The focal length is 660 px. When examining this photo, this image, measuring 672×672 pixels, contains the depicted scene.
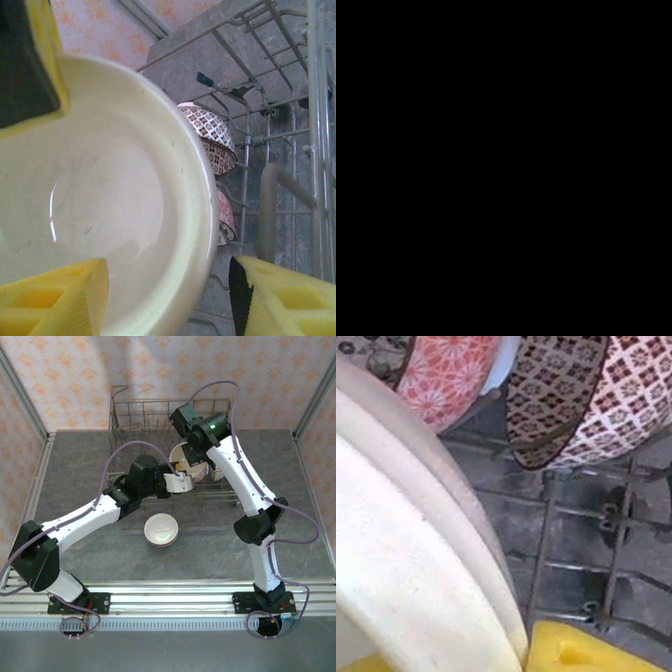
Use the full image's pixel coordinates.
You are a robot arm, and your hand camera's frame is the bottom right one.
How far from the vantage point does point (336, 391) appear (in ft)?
0.240

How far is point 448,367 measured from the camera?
228 millimetres

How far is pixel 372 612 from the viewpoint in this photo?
63mm

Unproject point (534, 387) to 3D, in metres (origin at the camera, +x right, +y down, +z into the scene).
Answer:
(0.016, -0.061, 0.339)

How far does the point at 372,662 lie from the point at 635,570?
1.129 ft

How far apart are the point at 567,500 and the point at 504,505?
4.0cm

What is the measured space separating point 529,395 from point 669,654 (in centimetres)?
19.1

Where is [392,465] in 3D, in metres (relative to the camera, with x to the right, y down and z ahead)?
(-0.012, -0.004, 0.072)

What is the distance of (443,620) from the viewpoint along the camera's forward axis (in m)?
0.069

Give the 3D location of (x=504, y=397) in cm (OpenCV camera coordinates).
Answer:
(0.0, -6.1, 37.1)

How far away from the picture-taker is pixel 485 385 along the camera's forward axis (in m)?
0.262

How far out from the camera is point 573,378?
1.117 feet

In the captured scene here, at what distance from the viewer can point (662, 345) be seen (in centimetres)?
25.0

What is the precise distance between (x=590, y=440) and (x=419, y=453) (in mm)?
185

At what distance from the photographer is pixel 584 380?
34.1cm

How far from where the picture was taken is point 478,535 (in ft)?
0.260

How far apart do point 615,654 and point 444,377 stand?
0.535ft
